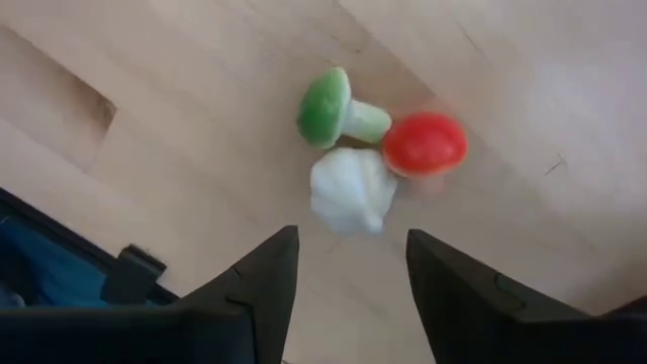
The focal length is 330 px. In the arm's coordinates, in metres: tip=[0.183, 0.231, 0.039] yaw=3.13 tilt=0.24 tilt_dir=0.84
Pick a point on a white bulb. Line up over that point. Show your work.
White bulb: at (350, 189)
Where the gripper would land: (359, 213)
Error right in the image ≈ -0.003 m
Error up in the image ≈ 0.009 m
Image right, in the arm's axes = (cos(yaw), sin(yaw)) = (cos(3.13), sin(3.13)) = (-1.000, 0.012)
Image up, in the arm's axes = (-sin(yaw), cos(yaw)) = (-0.012, -1.000)
Move = error right × image right + error up × image up = -0.003 × (-1.000, 0.012) + 0.009 × (-0.012, -1.000) = (0.003, -0.009) m
Target = tip + move = (0.183, 0.231) + (0.003, -0.009) = (0.186, 0.222) m
Distance to move = √(0.003² + (-0.009)²) = 0.009 m
Lined up before moving (within 0.02 m)? 0.009 < 0.02, so yes
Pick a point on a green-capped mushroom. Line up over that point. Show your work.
Green-capped mushroom: at (339, 111)
Where the gripper would land: (359, 213)
Error right in the image ≈ -0.009 m
Error up in the image ≈ 0.035 m
Image right, in the arm's axes = (cos(yaw), sin(yaw)) = (cos(3.13), sin(3.13)) = (-1.000, 0.012)
Image up, in the arm's axes = (-sin(yaw), cos(yaw)) = (-0.012, -1.000)
Move = error right × image right + error up × image up = -0.009 × (-1.000, 0.012) + 0.035 × (-0.012, -1.000) = (0.009, -0.035) m
Target = tip + move = (0.183, 0.231) + (0.009, -0.035) = (0.192, 0.196) m
Distance to move = √(0.009² + (-0.035)²) = 0.036 m
Lined up before moving (within 0.02 m)? 0.036 ≥ 0.02, so no
